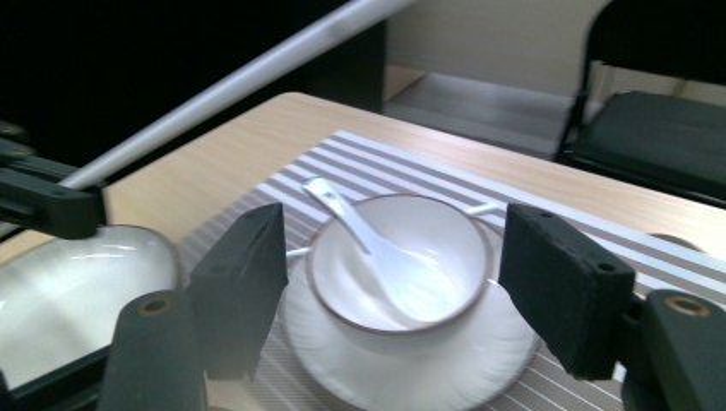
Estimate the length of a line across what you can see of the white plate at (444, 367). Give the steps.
True size ≈ 15.5 cm
Edges: (286, 329), (529, 357)
Size in the image = sqrt((529 - 286)^2 + (357 - 329)^2) = 245 px
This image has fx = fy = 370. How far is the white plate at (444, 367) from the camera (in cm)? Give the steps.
Distance = focal length * true size / size in the image = 370 * 15.5 / 245 = 23.4 cm
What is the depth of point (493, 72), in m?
1.492
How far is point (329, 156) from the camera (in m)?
0.464
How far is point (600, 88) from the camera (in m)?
1.249
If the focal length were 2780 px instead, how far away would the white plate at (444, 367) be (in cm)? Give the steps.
Distance = focal length * true size / size in the image = 2780 * 15.5 / 245 = 175.9 cm
